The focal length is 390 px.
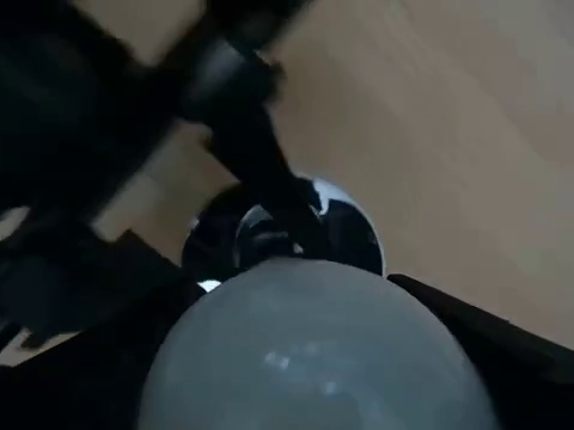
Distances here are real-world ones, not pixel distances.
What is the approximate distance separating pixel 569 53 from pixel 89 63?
220 millimetres

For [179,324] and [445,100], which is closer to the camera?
[179,324]

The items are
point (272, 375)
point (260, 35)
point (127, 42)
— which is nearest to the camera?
point (272, 375)

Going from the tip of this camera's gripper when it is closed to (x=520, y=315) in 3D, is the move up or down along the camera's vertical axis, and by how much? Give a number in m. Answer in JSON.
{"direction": "down", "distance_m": 0.034}

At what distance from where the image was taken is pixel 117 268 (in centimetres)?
11.5

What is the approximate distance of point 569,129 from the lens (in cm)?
20.5

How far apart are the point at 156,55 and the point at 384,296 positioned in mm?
171

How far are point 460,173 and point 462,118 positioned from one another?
0.03 m

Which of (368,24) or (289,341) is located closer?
(289,341)

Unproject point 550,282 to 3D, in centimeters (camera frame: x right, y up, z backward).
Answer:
(13.6, -3.5, -21.2)

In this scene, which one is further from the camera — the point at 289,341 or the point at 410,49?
the point at 410,49

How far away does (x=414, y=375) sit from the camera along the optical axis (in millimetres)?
66

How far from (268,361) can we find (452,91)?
0.18 m

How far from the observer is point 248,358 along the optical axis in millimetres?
67

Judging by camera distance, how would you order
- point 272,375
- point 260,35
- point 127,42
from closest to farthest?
point 272,375
point 260,35
point 127,42

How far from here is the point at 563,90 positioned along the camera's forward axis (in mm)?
203

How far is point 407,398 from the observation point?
0.211 feet

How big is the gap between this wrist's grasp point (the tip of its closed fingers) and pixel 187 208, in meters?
0.11

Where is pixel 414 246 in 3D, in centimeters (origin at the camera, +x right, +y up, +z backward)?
(6.5, -1.6, -20.8)

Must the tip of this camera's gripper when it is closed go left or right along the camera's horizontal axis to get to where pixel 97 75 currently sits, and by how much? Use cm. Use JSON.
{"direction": "left", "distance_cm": 4.7}

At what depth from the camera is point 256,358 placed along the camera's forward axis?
0.07 meters

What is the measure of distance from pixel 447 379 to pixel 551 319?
0.19 metres

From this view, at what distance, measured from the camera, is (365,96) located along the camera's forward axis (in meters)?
0.20

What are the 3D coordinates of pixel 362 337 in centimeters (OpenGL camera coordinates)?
(1.3, -2.2, -6.9)

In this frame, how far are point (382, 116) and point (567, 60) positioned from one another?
93mm

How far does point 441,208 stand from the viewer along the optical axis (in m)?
0.21

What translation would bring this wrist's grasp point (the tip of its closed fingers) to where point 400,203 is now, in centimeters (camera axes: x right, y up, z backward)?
(5.7, 2.5, -9.6)
